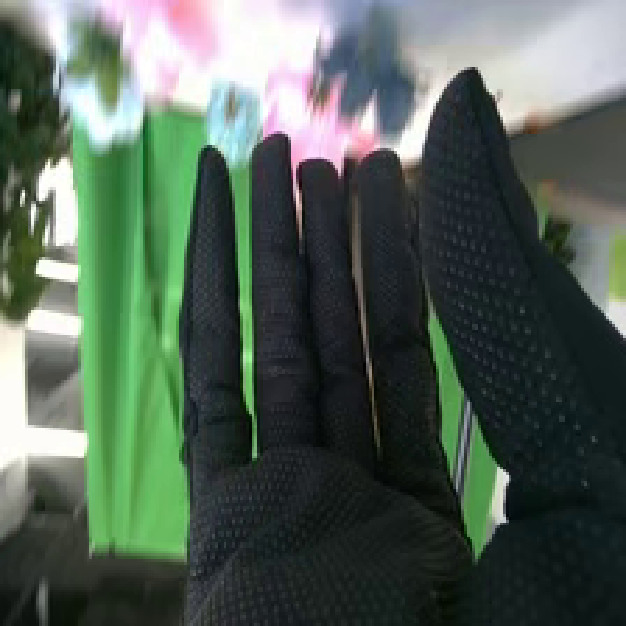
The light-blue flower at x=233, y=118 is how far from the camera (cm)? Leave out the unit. 24.1
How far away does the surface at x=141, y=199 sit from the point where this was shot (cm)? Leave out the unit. 126.0
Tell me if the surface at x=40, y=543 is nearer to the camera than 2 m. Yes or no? no
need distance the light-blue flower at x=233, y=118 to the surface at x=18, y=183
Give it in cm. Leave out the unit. 305.0
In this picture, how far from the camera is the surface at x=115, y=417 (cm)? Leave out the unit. 131.2
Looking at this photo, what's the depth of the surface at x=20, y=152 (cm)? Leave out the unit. 227.9
